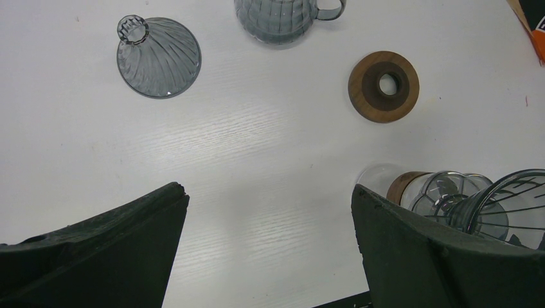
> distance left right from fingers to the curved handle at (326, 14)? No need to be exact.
Right: 67 mm.
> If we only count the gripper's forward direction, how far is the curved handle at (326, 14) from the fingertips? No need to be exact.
Approximately 296 mm.
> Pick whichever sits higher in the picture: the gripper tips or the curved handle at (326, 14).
The curved handle at (326, 14).
